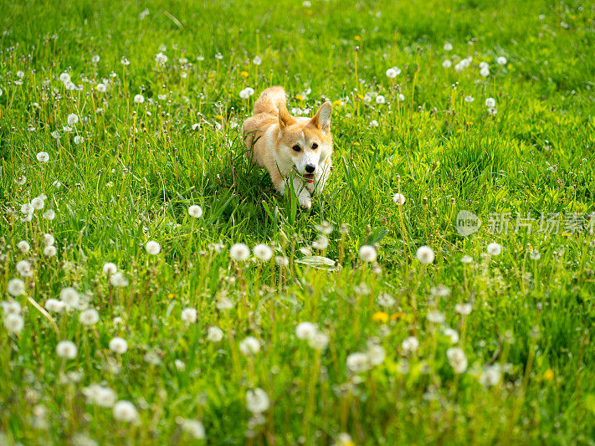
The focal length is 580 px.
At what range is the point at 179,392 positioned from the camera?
2.24m

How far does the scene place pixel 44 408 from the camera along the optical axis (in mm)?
2040

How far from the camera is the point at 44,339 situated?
2.57 metres

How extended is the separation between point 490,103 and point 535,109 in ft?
1.69

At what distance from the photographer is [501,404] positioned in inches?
81.5

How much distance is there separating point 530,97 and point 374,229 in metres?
3.10

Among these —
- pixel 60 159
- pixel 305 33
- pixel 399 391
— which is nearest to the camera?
pixel 399 391

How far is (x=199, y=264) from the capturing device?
10.3ft

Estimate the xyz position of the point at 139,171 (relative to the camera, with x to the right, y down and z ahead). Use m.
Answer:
(-1.15, -0.38, 4.25)

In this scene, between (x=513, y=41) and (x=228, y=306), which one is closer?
(x=228, y=306)

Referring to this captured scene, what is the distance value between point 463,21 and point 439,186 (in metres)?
4.51

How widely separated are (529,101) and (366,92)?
159 centimetres

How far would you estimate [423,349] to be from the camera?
2.24 metres

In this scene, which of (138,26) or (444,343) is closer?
(444,343)

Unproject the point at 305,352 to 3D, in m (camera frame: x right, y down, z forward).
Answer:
(0.03, 0.50, 2.24)

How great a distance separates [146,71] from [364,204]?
3.22 meters

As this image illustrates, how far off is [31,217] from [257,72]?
3620 millimetres

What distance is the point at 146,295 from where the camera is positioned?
9.44ft

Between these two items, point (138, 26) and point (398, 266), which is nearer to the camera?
point (398, 266)

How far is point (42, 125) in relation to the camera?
16.9 ft

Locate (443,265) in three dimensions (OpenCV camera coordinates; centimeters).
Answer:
(78, 23, 309)

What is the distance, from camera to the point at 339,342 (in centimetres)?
236

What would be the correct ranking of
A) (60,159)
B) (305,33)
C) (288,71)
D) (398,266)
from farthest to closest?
(305,33)
(288,71)
(60,159)
(398,266)
